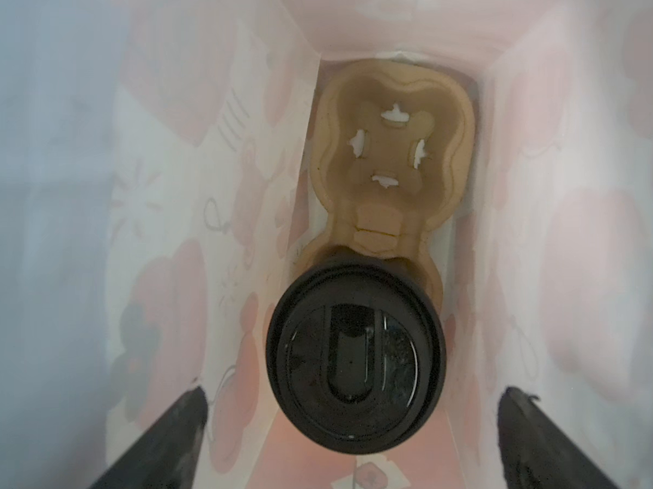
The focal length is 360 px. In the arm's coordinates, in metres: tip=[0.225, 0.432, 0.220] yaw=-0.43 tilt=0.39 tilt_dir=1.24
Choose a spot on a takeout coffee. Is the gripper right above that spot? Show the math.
Takeout coffee: at (354, 360)
Going straight down, the gripper lands at: (351, 309)
Gap right in the image ≈ 0.001 m
Gap up in the image ≈ -0.022 m
Image right, in the arm's axes = (cos(yaw), sin(yaw)) = (cos(-0.43), sin(-0.43)) = (0.909, -0.417)
Image up, in the arm's axes = (-sin(yaw), cos(yaw)) = (0.417, 0.909)
Move = gap right × image right + gap up × image up = 0.001 × (0.909, -0.417) + (-0.022) × (0.417, 0.909) = (-0.008, -0.020) m
Target = tip + move = (0.225, 0.432) + (-0.008, -0.020) = (0.217, 0.412) m
Length of the move = √((-0.008)² + (-0.020)²) = 0.022 m
Lined up (within 0.02 m)? 0.022 ≥ 0.02, so no
